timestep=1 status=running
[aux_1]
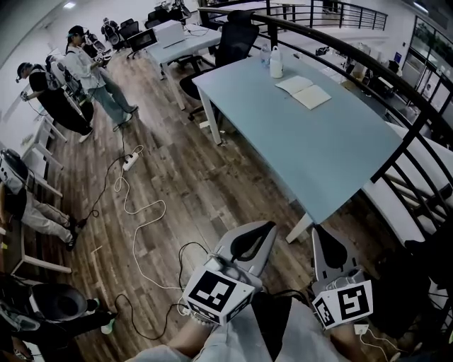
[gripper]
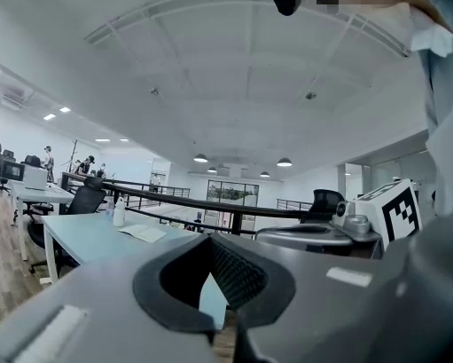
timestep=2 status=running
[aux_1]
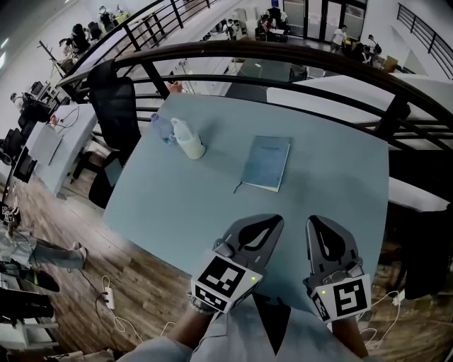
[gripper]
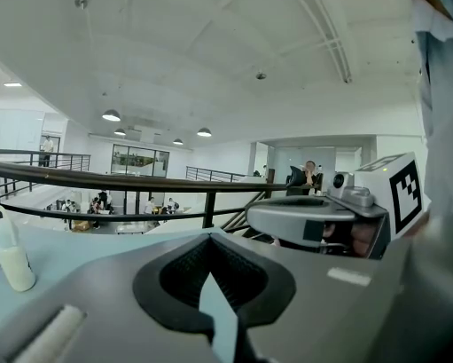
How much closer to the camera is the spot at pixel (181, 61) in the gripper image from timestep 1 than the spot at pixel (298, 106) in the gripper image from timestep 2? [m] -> 1.17m
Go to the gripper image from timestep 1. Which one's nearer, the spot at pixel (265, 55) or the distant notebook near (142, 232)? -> The distant notebook near (142, 232)
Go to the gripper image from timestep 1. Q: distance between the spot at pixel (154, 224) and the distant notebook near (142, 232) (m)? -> 0.28m
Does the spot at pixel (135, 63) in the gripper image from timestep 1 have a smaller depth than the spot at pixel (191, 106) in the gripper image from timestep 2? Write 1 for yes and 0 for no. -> 1
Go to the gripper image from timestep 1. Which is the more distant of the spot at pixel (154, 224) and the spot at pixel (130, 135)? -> The spot at pixel (130, 135)
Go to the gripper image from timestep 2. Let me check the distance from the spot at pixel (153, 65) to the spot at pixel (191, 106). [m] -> 2.28m
